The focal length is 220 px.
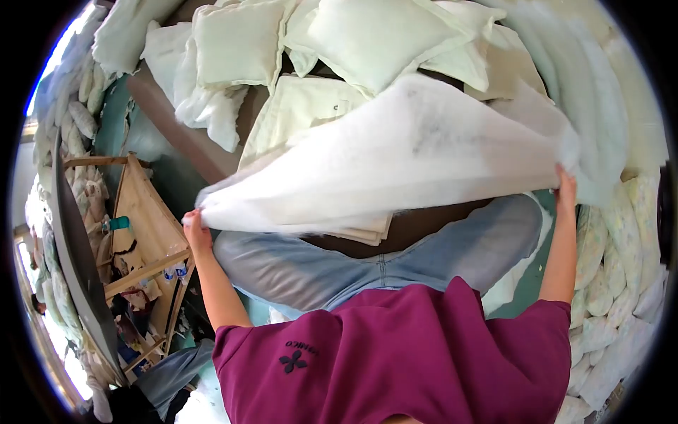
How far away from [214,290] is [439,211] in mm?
580

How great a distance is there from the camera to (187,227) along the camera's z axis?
17.30 inches

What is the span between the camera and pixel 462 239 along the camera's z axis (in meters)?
0.47

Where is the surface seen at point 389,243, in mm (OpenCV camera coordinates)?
(121, 73, 559)

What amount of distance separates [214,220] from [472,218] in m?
0.64

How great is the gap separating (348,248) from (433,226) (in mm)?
234

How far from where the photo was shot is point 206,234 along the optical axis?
0.46 m

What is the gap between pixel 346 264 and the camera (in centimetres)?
51.4

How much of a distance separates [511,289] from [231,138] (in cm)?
137.4

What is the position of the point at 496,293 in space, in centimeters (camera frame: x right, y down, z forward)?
(81.2, 41.0, 88.1)

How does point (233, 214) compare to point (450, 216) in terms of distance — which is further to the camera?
point (450, 216)

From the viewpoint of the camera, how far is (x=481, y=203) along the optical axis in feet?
1.62

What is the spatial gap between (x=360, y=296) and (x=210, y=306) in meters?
0.33

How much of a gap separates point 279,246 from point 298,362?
0.33 metres

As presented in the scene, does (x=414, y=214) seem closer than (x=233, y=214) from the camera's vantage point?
No

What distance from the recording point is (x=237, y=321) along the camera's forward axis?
0.39 metres

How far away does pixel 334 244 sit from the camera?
1.882 feet

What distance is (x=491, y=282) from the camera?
425mm

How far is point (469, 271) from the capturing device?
0.43m

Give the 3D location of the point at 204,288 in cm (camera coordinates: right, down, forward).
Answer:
(-31.6, 16.4, 39.9)
